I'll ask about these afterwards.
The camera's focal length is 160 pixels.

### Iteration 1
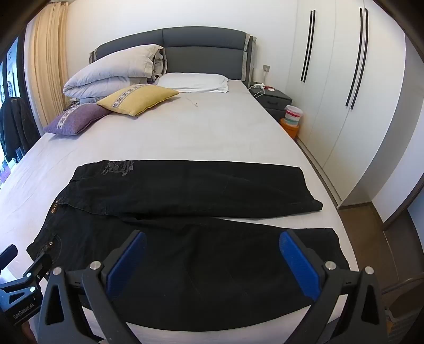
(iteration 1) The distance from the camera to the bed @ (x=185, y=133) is 24.7 inches.

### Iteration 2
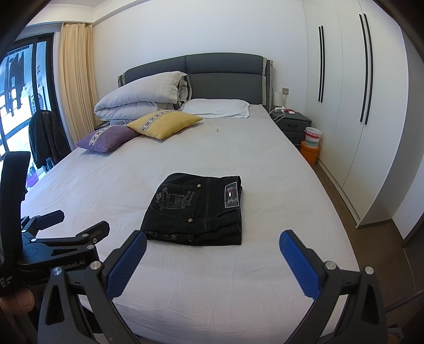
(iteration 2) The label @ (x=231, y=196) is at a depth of 15.8 inches.
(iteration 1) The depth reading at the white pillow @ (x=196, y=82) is 47.7 inches.
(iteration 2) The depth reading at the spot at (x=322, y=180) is 52.1 inches.
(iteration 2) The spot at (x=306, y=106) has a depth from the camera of 66.2 inches.
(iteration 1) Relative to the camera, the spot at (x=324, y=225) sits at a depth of 12.9 inches.
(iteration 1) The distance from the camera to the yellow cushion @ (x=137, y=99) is 30.1 inches.
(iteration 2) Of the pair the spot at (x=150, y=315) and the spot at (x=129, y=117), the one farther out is the spot at (x=129, y=117).
